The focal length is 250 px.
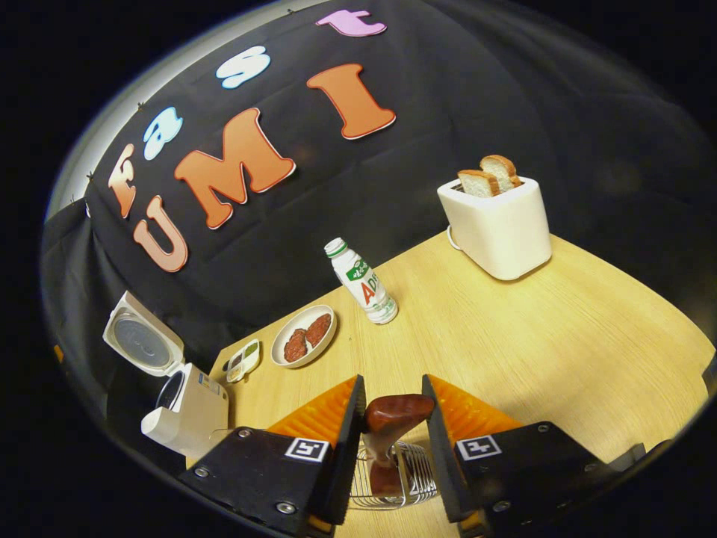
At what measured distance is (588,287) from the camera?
210mm

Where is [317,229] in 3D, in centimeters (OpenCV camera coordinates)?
(-12.4, -13.1, 69.8)

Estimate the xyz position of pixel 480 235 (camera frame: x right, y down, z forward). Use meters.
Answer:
(0.172, -0.056, 0.307)

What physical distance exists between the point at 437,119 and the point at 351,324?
0.647 metres

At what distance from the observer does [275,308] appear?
0.852m

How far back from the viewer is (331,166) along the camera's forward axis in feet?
1.977

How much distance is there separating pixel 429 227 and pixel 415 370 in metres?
0.518

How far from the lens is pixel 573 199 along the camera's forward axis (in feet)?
1.728

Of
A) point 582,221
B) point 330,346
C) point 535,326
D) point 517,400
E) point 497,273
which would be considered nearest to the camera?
point 517,400

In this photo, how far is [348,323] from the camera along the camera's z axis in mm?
500

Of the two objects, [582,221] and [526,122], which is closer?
[526,122]

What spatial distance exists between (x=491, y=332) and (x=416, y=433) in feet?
0.578

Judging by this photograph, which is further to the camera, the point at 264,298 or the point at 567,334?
the point at 264,298

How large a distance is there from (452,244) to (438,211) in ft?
0.658

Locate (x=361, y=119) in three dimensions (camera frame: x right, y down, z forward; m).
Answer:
(-0.009, -0.458, 0.532)

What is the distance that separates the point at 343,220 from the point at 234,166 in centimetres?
39.3

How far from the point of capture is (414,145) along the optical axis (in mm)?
568

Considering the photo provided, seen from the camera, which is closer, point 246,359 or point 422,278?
point 422,278

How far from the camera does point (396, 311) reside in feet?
1.390

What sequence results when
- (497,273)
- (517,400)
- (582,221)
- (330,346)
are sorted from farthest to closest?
(582,221) > (330,346) > (497,273) > (517,400)

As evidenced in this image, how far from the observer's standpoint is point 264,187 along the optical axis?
0.623 m

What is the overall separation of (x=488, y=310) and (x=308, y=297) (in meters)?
0.633

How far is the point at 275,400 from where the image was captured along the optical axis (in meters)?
0.406
